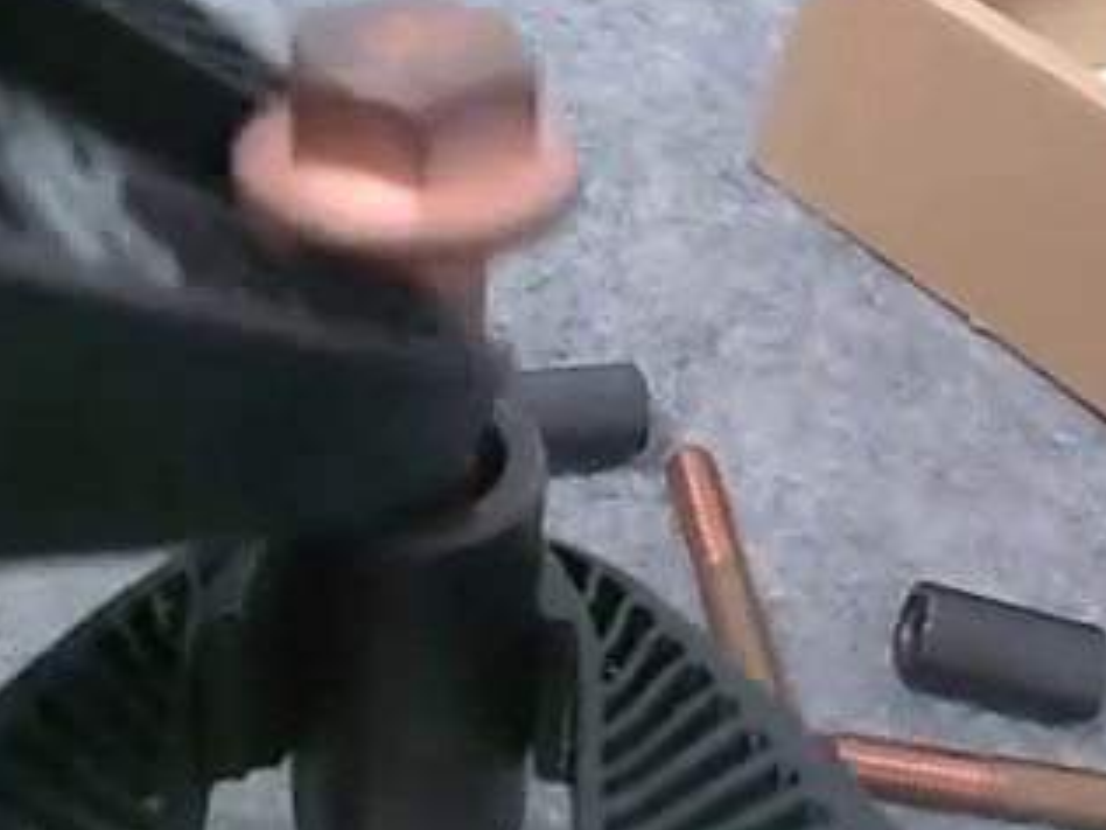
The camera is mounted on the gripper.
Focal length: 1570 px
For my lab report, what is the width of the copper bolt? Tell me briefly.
About 1.9cm, judging by the image.
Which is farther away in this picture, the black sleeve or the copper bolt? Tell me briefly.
That would be the black sleeve.
